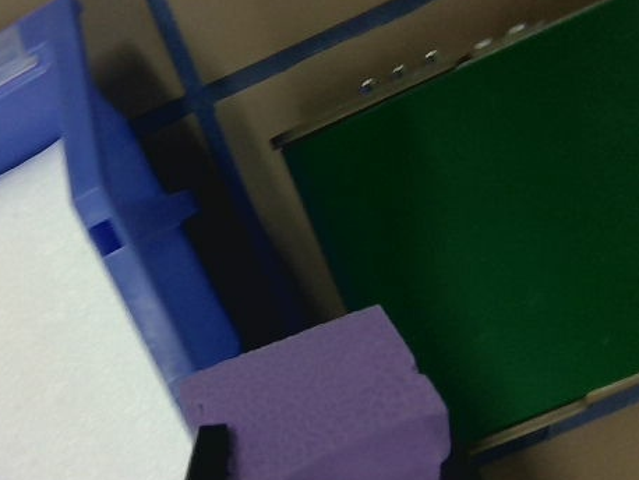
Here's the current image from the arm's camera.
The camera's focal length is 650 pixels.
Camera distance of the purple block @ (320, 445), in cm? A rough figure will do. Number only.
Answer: 14
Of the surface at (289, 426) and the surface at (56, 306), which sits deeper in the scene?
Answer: surface at (56, 306)
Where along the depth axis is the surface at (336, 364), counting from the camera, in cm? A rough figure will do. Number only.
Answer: 16
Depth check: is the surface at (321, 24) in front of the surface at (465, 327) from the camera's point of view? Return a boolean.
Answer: False
